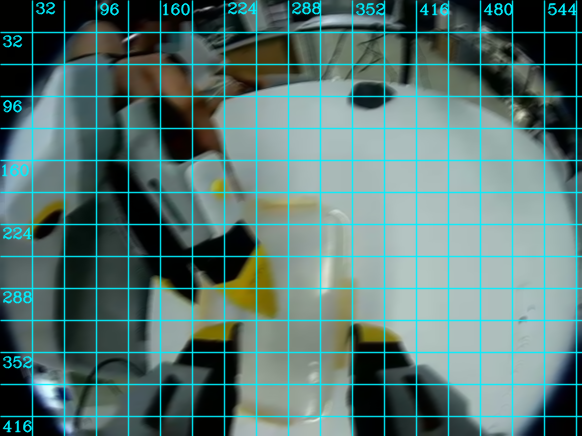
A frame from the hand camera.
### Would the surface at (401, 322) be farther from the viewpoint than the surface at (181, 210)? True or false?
True.

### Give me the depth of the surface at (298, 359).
16.9 cm.

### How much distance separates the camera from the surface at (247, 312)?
19.8 cm.

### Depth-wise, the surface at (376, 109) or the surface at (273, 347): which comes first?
The surface at (273, 347).

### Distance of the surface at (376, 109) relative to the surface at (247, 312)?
38.0 cm.

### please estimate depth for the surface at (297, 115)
30.0 cm.

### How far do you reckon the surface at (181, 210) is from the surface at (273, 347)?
17.8 cm.

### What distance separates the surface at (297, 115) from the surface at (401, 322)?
35.0 cm.

